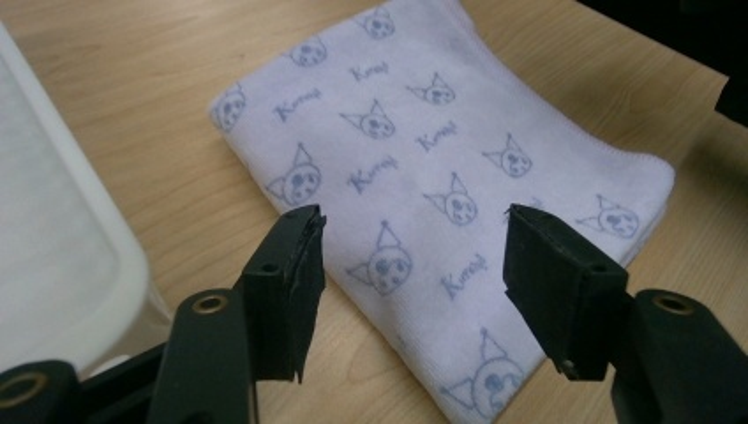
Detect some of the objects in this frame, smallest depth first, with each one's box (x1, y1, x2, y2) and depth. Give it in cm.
1. white plastic container: [0, 23, 169, 376], 16.5 cm
2. white folded towel: [210, 0, 674, 422], 20.1 cm

